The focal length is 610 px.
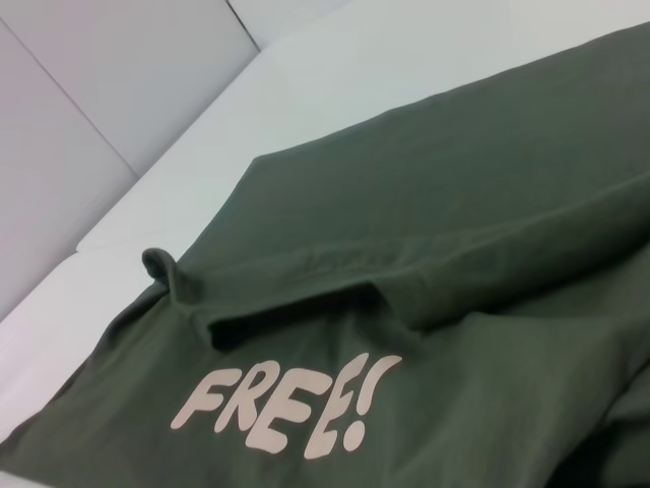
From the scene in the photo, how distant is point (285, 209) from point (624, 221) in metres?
0.33

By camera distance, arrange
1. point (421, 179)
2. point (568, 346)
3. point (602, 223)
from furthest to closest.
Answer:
point (421, 179) → point (602, 223) → point (568, 346)

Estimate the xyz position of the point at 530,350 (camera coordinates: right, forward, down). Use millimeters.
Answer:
(82, 255, 43)

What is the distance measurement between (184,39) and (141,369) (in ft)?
2.61

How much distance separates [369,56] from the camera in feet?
2.58

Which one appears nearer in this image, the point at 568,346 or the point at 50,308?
the point at 568,346

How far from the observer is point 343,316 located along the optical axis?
36.5cm

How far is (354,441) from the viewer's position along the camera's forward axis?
0.28 m

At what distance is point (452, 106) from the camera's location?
20.56 inches

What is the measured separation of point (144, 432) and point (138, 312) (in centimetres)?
17.9

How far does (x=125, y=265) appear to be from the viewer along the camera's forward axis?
2.319ft

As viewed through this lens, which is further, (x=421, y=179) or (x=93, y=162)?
(x=93, y=162)

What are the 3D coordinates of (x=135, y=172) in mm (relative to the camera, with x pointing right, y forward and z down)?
(-320, 1012, -120)

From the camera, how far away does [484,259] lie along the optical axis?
31.3 cm

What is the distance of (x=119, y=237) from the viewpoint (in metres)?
0.81

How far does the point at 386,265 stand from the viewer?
1.254 ft

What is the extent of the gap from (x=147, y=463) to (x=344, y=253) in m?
0.18

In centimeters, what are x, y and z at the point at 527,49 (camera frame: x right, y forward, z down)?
(16.6, 52.6, -16.6)

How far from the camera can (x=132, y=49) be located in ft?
3.37

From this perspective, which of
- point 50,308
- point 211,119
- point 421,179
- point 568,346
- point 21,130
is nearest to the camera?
point 568,346

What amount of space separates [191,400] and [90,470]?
0.08 m

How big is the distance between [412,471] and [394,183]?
276 mm
